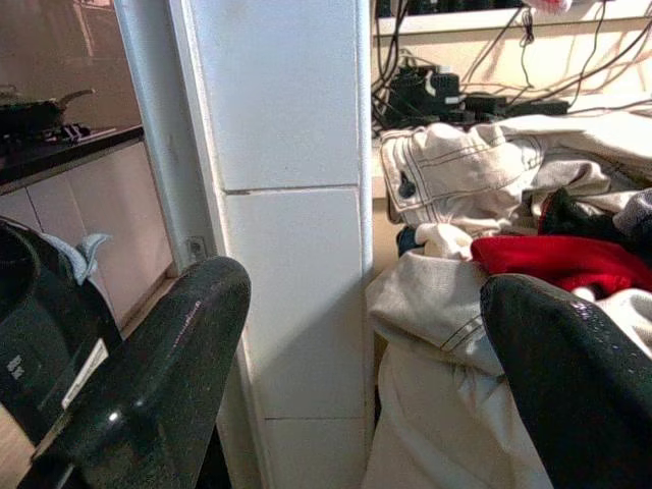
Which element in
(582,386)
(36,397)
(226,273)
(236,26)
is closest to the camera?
(582,386)

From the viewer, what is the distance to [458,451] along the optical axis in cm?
28.4

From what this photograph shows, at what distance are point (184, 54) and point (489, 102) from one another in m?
0.621

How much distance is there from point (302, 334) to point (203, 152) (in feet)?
0.678

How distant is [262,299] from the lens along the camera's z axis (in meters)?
0.409

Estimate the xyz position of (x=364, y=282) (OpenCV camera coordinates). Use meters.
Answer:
(0.034, 0.033, 0.396)

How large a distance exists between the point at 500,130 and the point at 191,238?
29.0 centimetres

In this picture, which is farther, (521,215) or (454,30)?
(454,30)

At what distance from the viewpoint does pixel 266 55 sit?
310 mm

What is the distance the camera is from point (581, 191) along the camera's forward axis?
0.385m

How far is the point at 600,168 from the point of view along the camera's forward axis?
0.377m

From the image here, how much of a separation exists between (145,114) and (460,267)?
0.872ft

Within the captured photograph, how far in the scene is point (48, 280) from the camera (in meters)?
0.275

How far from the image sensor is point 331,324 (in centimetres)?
42.2

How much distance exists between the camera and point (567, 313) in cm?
7.2

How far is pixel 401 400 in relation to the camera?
13.46 inches

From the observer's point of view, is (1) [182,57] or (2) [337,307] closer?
(1) [182,57]

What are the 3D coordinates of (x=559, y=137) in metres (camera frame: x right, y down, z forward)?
(0.212, -0.102, 0.373)

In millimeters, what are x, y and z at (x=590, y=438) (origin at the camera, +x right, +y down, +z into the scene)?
(40, 29, 63)

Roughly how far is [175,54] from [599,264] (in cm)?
32.0

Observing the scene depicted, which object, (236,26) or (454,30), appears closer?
(236,26)

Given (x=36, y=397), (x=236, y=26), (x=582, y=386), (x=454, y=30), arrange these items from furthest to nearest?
(x=454, y=30)
(x=236, y=26)
(x=36, y=397)
(x=582, y=386)

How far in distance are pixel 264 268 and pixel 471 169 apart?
0.687ft
